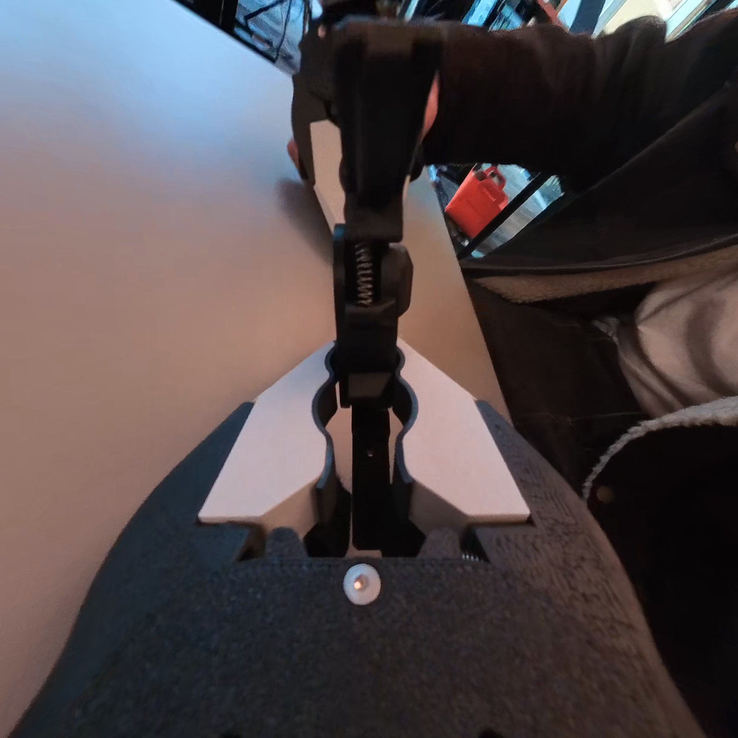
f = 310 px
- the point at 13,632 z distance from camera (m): 0.090
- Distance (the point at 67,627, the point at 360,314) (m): 0.132
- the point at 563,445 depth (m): 0.319
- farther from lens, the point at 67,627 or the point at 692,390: point at 692,390
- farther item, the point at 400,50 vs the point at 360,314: point at 360,314
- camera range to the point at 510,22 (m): 2.451
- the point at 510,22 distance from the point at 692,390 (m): 3.590
